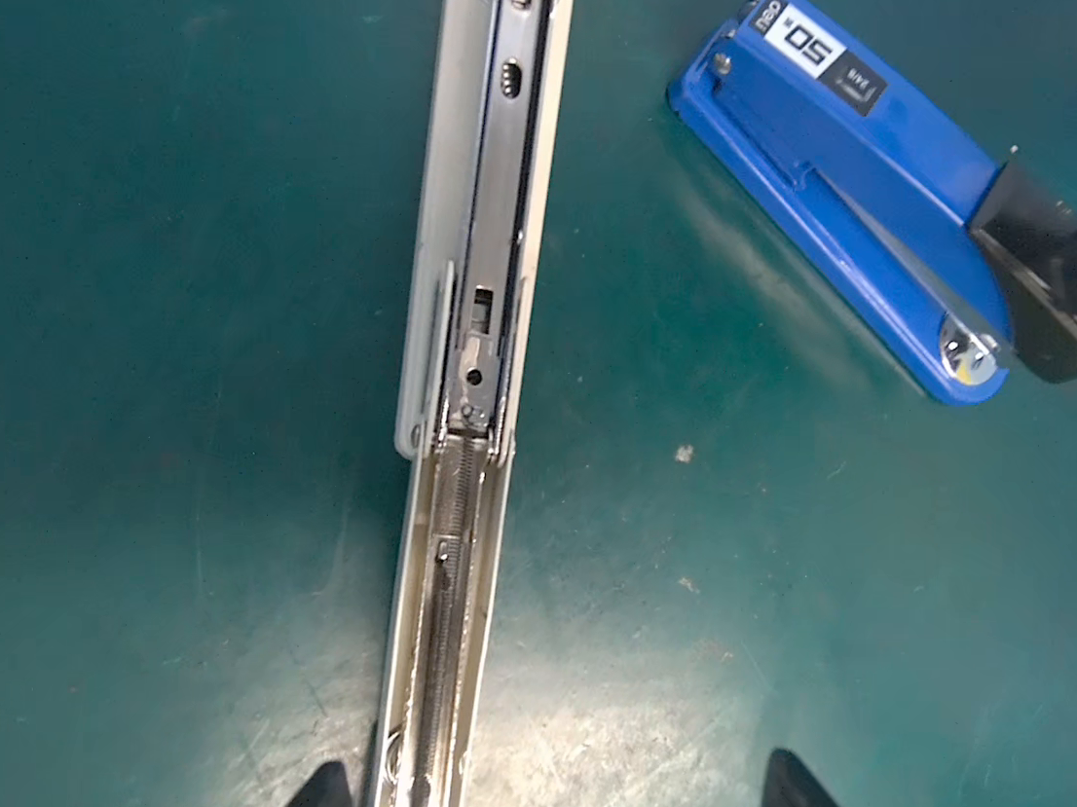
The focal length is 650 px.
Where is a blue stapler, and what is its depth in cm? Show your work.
Location: (843, 166)
Edge pixels: (730, 20), (1012, 335)
Apparent size = sqrt((1012 - 730)^2 + (335 - 20)^2) = 423 px
True size ≈ 11.8 cm
Distance from the camera = focal length * true size / apparent size = 650 * 11.8 / 423 = 18.1 cm
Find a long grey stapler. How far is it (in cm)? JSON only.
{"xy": [491, 171], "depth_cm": 16.6}
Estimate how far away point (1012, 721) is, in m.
0.246
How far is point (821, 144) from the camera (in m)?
0.187
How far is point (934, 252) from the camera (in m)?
0.190
